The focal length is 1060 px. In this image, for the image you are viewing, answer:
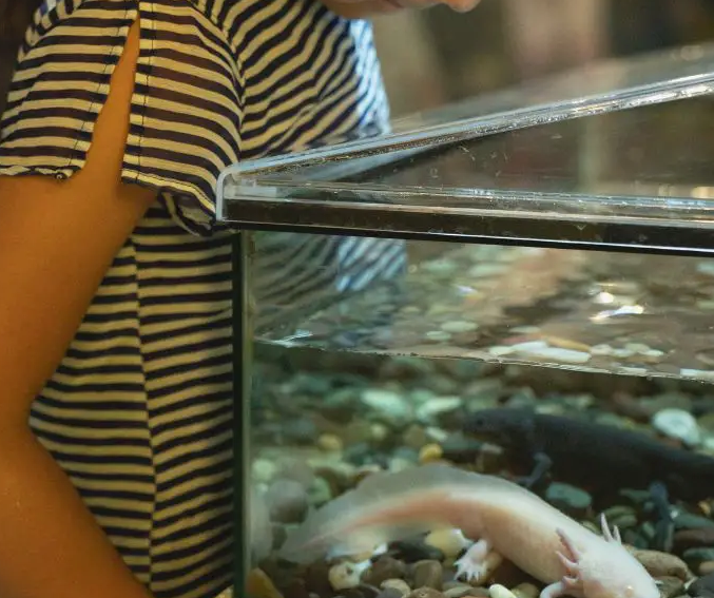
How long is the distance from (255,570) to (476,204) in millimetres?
265

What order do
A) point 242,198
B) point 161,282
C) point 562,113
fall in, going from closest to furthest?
point 242,198, point 161,282, point 562,113

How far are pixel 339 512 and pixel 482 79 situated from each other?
5.57ft

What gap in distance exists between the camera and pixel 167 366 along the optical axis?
70 cm

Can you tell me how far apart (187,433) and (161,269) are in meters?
0.11

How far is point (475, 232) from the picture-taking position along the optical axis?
22.4 inches

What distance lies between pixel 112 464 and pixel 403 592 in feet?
0.73

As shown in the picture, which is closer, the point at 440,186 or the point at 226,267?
the point at 440,186

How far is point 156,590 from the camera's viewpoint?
738mm

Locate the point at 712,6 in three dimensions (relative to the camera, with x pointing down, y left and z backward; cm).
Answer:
(-60, -73, -216)

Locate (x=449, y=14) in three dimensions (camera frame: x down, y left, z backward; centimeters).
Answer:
(-58, -19, -216)

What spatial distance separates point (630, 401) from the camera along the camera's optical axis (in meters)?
0.68

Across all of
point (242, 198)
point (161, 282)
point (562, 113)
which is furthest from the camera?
point (562, 113)

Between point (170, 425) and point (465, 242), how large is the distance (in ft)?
0.82

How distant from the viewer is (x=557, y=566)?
62cm

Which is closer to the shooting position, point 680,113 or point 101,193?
point 101,193

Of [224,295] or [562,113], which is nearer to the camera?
[224,295]

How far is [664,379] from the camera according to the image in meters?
0.65

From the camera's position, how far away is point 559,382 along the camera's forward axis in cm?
64

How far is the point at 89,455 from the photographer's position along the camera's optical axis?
73 cm

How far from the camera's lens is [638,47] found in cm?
220

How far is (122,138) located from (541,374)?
29cm

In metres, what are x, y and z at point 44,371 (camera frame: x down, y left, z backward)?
(0.04, 0.19, -0.64)
